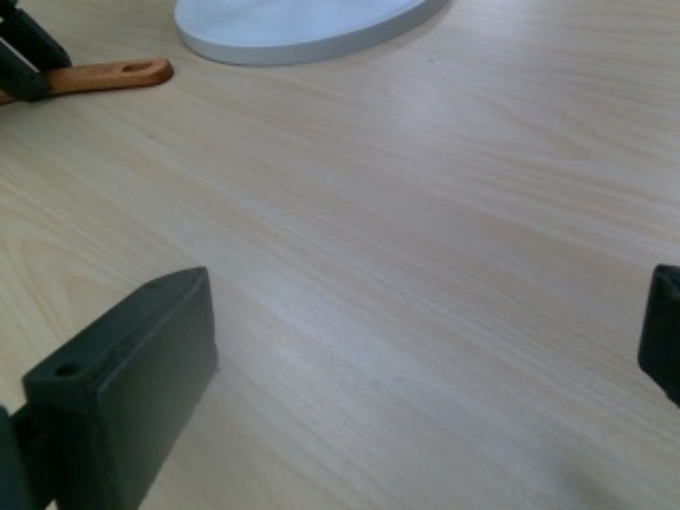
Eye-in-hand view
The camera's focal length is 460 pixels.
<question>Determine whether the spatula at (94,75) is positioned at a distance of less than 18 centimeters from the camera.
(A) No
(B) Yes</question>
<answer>A</answer>
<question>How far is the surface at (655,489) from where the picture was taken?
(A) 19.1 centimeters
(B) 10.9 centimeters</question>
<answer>B</answer>
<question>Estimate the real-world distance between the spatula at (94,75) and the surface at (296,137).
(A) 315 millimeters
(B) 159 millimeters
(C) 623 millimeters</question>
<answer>B</answer>
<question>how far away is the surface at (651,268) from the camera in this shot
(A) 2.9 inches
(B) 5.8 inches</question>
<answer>B</answer>
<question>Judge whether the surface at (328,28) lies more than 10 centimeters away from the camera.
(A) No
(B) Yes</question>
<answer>B</answer>
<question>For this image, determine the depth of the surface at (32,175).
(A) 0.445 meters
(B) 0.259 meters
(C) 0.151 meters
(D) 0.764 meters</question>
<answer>B</answer>
